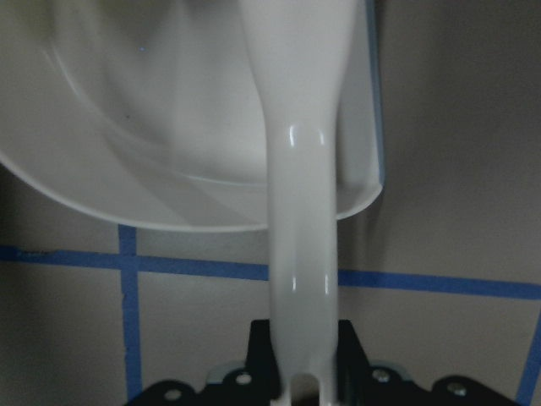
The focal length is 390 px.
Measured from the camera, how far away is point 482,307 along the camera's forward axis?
0.720 feet

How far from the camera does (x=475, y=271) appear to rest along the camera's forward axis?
0.214m

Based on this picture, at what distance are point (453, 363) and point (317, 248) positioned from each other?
0.526 feet

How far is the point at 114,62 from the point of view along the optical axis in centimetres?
18.7

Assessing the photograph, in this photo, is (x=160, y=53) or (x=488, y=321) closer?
(x=160, y=53)

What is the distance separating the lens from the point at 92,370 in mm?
241

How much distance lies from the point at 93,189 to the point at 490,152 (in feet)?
0.619

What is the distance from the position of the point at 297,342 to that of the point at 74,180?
0.111m

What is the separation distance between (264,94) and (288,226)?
4.4 cm

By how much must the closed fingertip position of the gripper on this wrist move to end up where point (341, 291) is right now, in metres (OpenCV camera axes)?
(0.026, -0.009, 0.060)

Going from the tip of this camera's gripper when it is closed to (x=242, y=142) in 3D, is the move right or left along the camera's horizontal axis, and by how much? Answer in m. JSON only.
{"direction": "left", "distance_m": 0.028}

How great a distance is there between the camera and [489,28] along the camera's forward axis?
18.1 cm

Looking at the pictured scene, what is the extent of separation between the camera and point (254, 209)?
7.54 inches

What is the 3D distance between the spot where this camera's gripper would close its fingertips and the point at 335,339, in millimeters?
33

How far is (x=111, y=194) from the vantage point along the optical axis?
16.7cm

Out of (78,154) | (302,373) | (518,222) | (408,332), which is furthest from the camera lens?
(408,332)

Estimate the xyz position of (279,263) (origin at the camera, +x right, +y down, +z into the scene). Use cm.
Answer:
(0.1, 2.1, 12.8)

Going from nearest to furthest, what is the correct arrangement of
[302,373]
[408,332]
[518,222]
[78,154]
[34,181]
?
[302,373], [34,181], [78,154], [518,222], [408,332]

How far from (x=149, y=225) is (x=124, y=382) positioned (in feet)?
0.453

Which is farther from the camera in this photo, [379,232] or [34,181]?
[379,232]

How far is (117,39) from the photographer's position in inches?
7.28

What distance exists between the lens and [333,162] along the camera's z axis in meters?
0.128

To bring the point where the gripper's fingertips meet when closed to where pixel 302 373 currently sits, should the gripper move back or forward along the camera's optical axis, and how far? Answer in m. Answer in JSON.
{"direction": "back", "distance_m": 0.033}

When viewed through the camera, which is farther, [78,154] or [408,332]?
[408,332]

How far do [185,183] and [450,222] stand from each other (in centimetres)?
14.0

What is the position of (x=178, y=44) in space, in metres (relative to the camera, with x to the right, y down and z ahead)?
(-0.046, -0.074, 0.186)

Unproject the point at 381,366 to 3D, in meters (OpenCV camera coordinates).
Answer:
(0.032, 0.050, 0.117)
